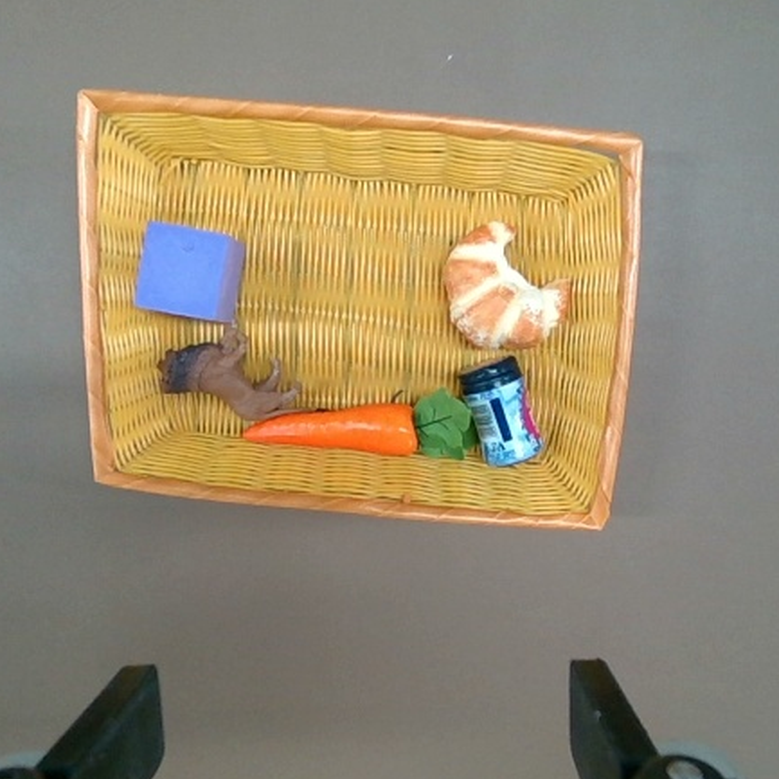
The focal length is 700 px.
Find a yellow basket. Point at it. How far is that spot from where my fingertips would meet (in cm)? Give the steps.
Where the fingertips would meet: at (368, 671), depth ≈ 16.4 cm
Yellow basket: at (348, 204), depth ≈ 54.0 cm
Ahead = object depth - fingertip depth = 54.0 - 16.4 = 37.6 cm
Right of the fingertips ≈ -4.1 cm
Down from the fingertips ≈ -22.6 cm
Distance = sqrt(ahead^2 + right^2 + down^2) = sqrt(37.6^2 + (-4.1)^2 + (-22.6)^2) = 44.1 cm
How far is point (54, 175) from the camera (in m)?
0.544
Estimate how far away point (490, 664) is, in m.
0.608
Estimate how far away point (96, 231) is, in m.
0.484
